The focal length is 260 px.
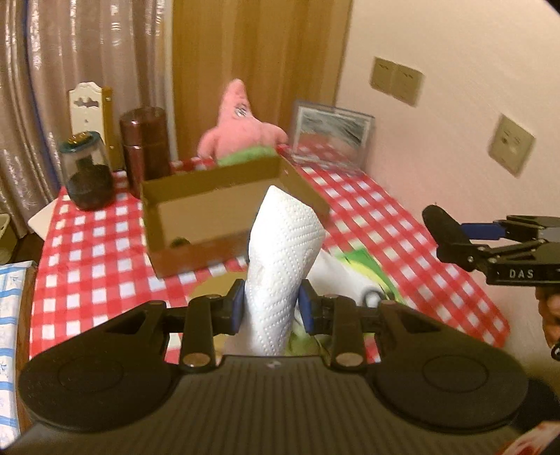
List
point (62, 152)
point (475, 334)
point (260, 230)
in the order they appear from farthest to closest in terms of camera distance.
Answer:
point (62, 152) > point (475, 334) > point (260, 230)

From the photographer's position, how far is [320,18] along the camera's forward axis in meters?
0.56

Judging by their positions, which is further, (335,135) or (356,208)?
(335,135)

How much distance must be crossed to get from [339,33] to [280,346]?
811mm

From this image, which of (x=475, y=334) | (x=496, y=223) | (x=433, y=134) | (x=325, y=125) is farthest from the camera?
(x=325, y=125)

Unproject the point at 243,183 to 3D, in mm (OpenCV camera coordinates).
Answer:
(-72, -90, 612)

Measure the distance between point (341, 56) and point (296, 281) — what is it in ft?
2.56

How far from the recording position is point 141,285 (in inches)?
15.11

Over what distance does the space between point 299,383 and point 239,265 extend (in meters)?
0.40

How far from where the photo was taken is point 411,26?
0.42 meters

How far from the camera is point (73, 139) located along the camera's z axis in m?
0.41

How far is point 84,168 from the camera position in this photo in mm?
436

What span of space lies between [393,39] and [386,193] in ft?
1.37

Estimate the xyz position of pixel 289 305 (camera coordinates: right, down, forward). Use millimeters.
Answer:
(8, 43, 129)

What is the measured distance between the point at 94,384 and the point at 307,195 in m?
0.52

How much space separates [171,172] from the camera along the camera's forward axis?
2.105 ft

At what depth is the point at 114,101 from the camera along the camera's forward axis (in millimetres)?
1130

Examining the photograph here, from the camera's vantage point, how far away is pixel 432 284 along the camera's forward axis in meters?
0.43

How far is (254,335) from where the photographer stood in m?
0.12

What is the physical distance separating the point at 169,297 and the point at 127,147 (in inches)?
12.65

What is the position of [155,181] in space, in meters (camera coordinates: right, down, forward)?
(-0.246, -0.084, 0.504)

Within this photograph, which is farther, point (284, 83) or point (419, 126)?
point (284, 83)

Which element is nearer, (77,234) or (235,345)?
(235,345)
